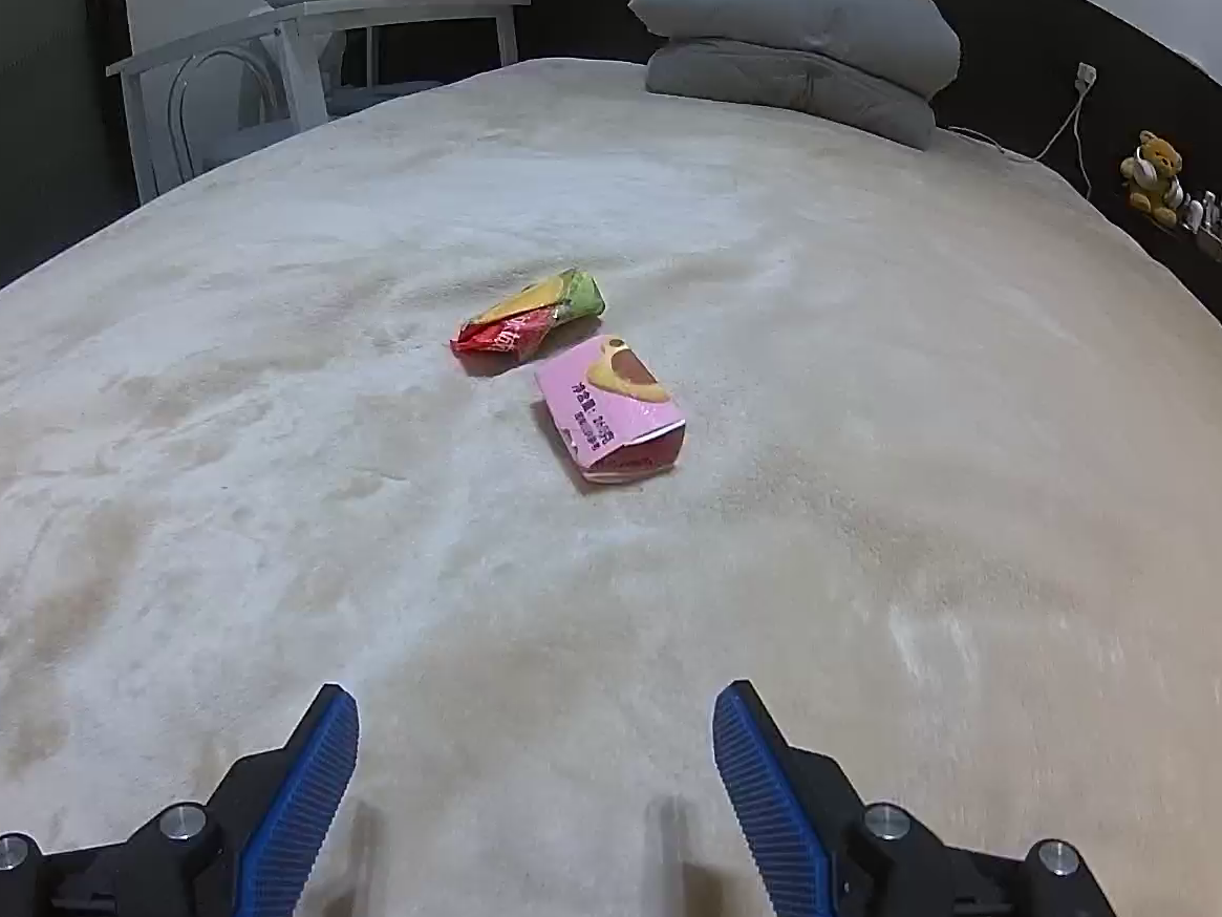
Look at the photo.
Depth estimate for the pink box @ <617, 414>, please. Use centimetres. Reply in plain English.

The camera sees the pink box @ <617, 414> at a depth of 23.2 cm.

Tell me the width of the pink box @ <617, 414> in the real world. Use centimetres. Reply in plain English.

The true width of the pink box @ <617, 414> is 4.4 cm.

